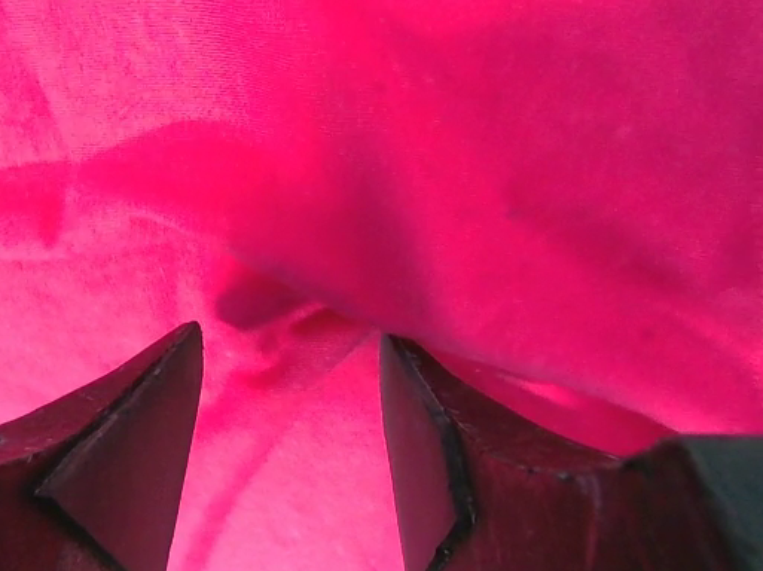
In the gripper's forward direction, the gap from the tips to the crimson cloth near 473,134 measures 0.7 in.
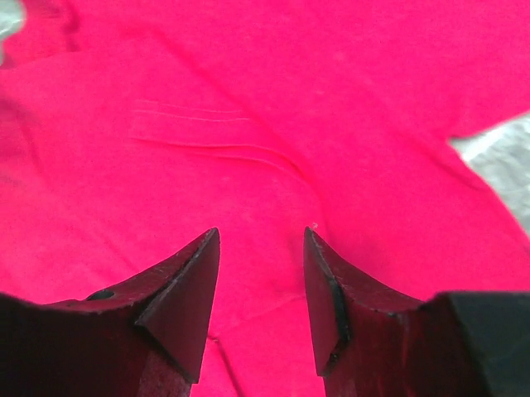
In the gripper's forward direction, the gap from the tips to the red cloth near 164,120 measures 3.4 in.
